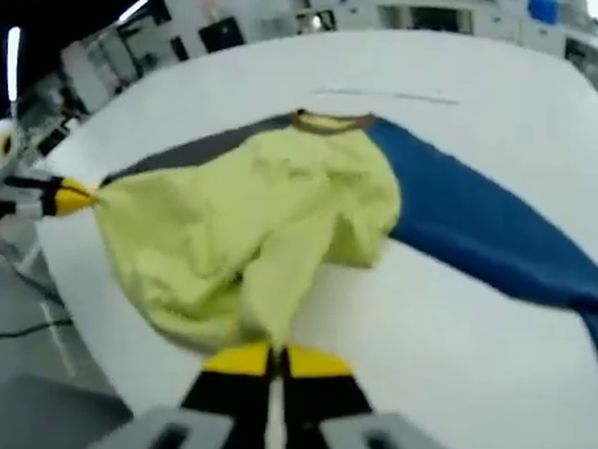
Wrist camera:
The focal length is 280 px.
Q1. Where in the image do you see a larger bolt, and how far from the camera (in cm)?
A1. I don't see the larger bolt anywhere in the frame.

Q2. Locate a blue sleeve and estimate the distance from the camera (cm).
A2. 486,237, 21.7 centimeters

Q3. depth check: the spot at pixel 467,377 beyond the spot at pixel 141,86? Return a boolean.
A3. False

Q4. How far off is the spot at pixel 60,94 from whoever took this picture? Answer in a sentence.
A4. That's 346.7 centimeters.

